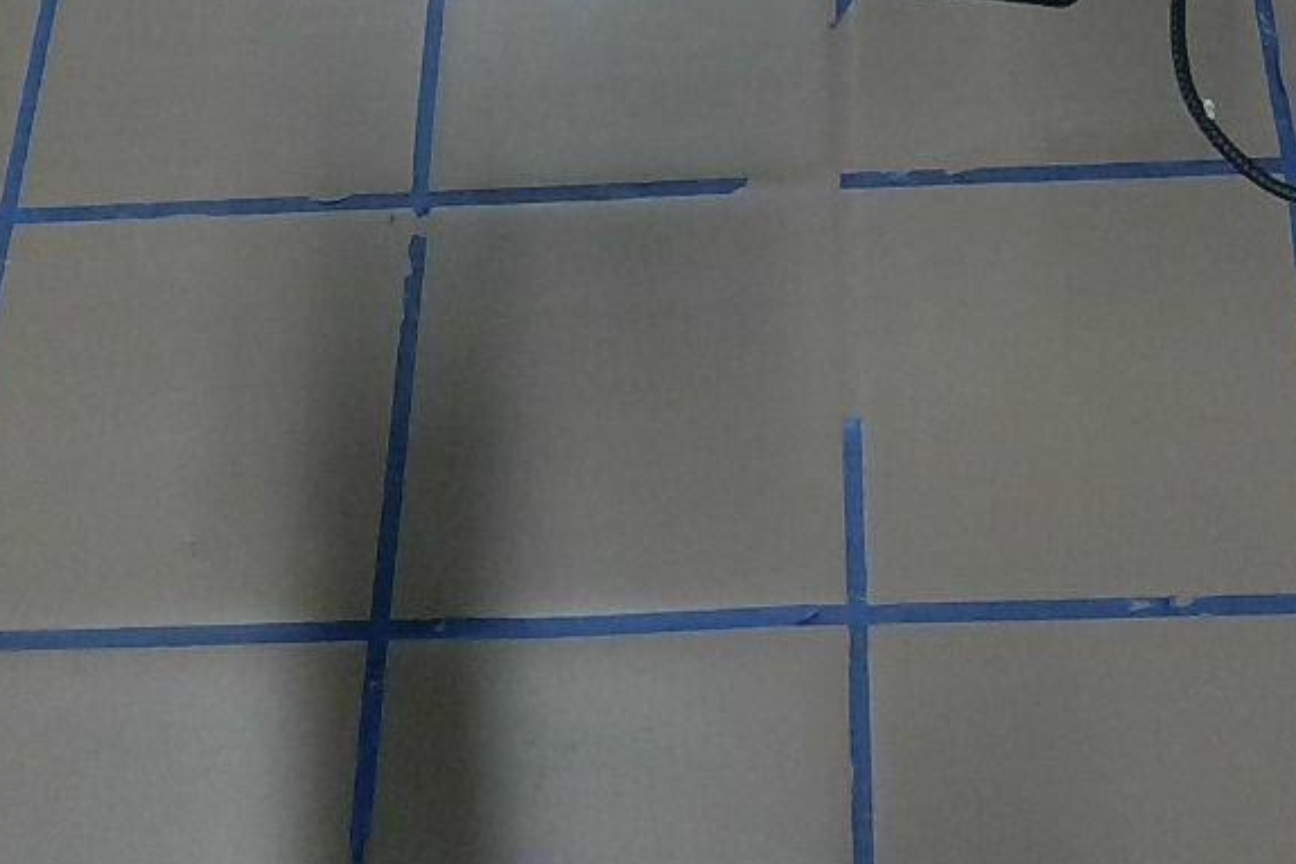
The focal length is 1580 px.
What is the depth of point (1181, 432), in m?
0.816
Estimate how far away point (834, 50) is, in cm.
91.8
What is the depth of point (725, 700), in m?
0.769
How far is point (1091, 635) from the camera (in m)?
0.774
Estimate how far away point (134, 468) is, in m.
0.835
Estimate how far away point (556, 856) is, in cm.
74.6
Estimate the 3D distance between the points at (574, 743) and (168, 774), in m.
0.199
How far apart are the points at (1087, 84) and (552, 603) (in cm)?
40.9
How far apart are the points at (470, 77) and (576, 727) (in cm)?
37.4
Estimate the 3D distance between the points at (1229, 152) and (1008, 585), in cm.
26.1
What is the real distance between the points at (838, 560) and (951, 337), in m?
0.132
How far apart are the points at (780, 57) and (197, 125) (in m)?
0.343
